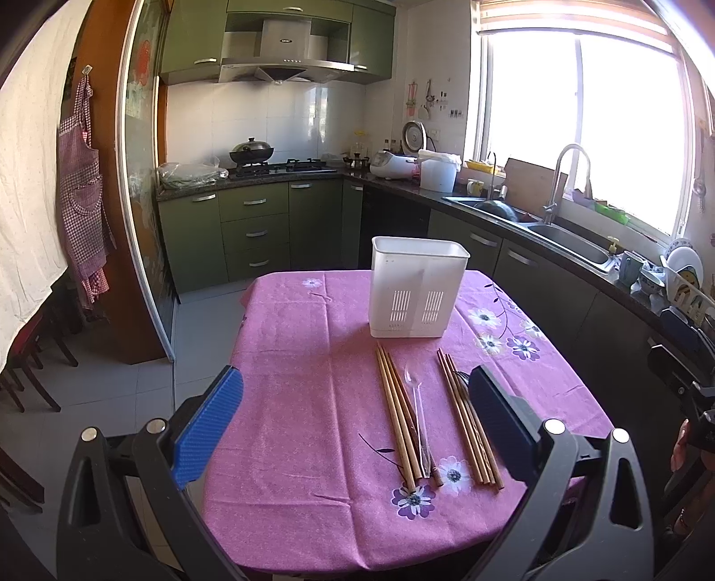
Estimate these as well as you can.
true distance pixel (438,223) to pixel (213,311)	1.46 metres
dist pixel (356,158) to pixel (220,94)	1.25 metres
pixel (316,321) range from camera	0.49 metres
